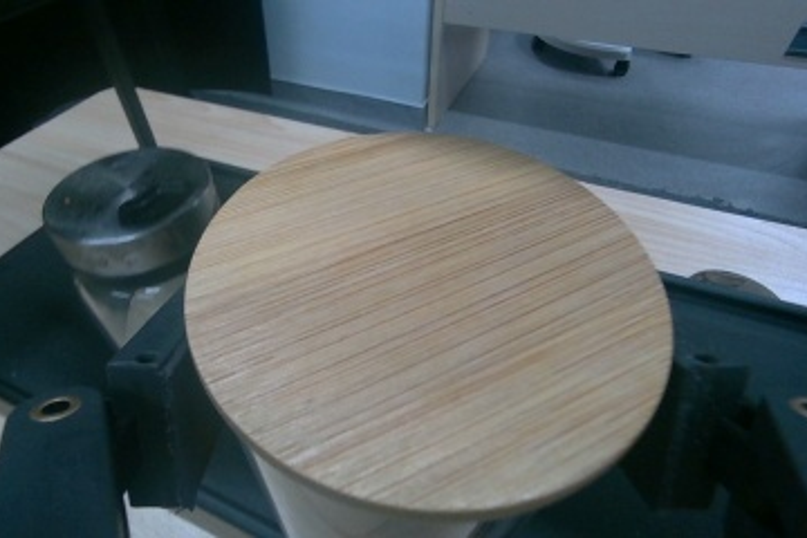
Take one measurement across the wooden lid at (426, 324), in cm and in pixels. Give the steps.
Real size ≈ 6.6 cm
Endpoints: (187, 305), (672, 345)
Apparent size = √((672 - 187)² + (345 - 305)²) = 487 px
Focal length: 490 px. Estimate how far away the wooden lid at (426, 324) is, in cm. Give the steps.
Depth = focal length · real size / apparent size = 490 · 6.6 / 487 = 6.6 cm
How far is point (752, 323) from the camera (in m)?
0.239
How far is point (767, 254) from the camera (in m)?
0.287
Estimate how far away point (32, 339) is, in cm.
24.5
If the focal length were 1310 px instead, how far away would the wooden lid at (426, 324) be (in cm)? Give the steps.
Depth = focal length · real size / apparent size = 1310 · 6.6 / 487 = 17.8 cm
